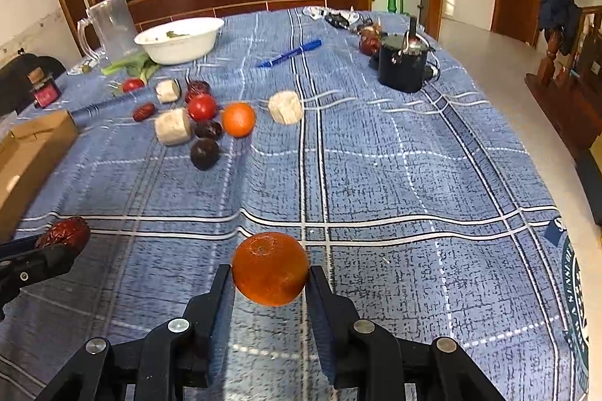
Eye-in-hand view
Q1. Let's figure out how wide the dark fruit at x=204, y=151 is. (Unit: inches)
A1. Approximately 1.0 inches

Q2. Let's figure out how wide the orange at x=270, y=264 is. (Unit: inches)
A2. Approximately 1.3 inches

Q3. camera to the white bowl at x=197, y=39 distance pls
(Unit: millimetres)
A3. Approximately 363 millimetres

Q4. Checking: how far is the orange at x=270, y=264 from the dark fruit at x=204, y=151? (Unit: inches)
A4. Approximately 5.6 inches

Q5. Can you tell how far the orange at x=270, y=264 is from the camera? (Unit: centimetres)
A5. Approximately 11.0 centimetres

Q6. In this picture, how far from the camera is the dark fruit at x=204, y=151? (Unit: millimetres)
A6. Approximately 225 millimetres

